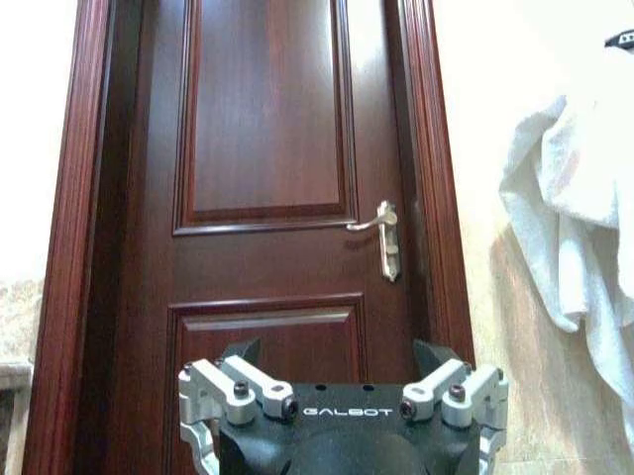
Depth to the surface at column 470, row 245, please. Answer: 0.669 m
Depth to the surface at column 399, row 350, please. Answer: 0.720 m
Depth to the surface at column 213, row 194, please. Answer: 0.782 m
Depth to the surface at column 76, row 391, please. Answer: 0.592 m
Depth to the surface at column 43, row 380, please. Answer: 0.581 m
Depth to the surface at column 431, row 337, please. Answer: 0.640 m
